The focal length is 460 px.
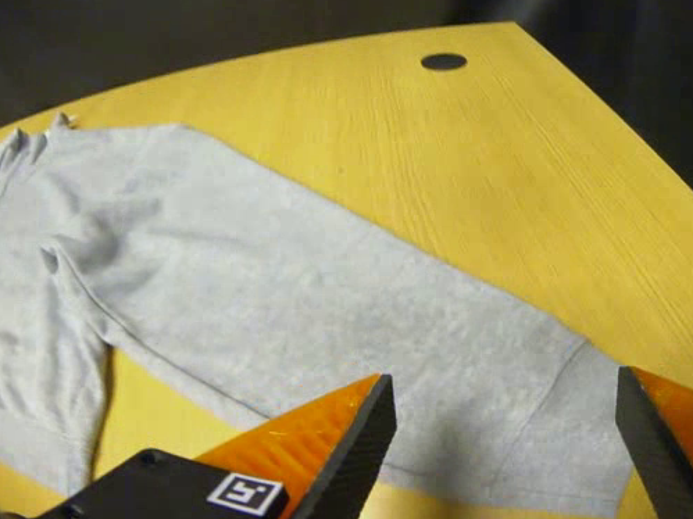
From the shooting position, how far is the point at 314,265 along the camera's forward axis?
29.0cm

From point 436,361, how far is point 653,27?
0.687 meters

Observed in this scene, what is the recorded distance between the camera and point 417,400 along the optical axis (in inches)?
8.46

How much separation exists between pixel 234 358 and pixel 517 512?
17.5 cm

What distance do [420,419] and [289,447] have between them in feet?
0.364

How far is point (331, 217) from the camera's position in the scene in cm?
31.7

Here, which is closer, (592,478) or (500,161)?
(592,478)

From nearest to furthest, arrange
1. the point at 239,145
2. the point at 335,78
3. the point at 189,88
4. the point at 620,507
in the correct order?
1. the point at 620,507
2. the point at 239,145
3. the point at 335,78
4. the point at 189,88

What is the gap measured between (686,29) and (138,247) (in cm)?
75.9

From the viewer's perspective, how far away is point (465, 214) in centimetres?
29.5

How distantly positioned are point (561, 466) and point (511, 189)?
220mm

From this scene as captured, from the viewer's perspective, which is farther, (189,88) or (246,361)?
(189,88)

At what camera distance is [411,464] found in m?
0.193

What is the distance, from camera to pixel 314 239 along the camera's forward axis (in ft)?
1.003

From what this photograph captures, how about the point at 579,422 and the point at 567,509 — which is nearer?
the point at 567,509

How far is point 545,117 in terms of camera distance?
359 millimetres

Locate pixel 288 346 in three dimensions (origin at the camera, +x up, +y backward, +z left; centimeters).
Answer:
(-5.7, -25.4, 3.6)

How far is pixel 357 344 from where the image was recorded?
245 millimetres

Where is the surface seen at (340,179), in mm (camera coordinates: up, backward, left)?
(69, -345, 5)

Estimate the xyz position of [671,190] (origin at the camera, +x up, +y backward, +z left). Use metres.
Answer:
(0.053, -0.267, -0.243)

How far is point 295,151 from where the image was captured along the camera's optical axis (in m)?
0.388

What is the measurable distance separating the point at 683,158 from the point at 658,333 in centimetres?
56.2

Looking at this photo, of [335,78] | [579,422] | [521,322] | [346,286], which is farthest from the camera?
[335,78]
